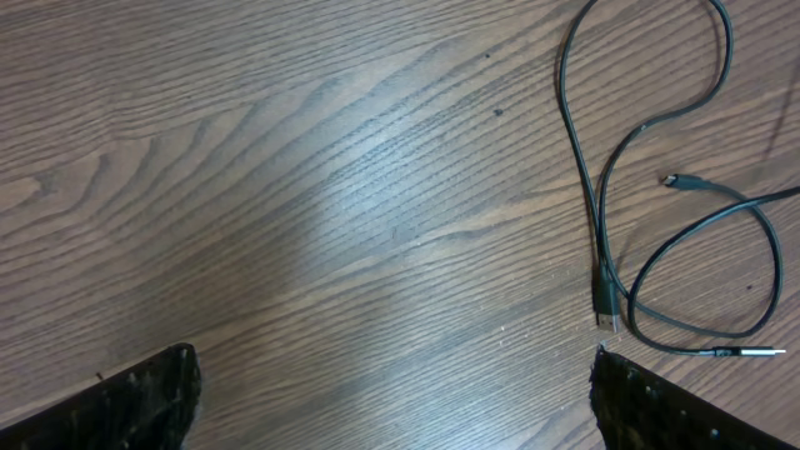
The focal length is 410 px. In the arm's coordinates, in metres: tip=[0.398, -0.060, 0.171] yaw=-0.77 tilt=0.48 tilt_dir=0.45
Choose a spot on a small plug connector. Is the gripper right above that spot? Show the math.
Small plug connector: at (604, 289)
Going straight down, the gripper lands at: (351, 274)
Gap right in the picture: about 0.186 m
Gap up in the picture: about -0.012 m
Picture right, in the arm's axes = (cos(yaw), sin(yaw)) = (cos(-0.77), sin(-0.77)) = (0.718, -0.696)
Picture up, in the arm's axes = (-sin(yaw), cos(yaw)) = (0.696, 0.718)
Move = gap right * picture right + gap up * picture up = 0.186 * (0.718, -0.696) + (-0.012) * (0.696, 0.718) = (0.125, -0.138) m
New position = tip + move = (0.398, -0.060) + (0.125, -0.138) = (0.523, -0.198) m
Distance to move = sqrt(0.125^2 + (-0.138)^2) = 0.186 m
Lined up (within 0.02 m)? 0.186 >= 0.02, so no
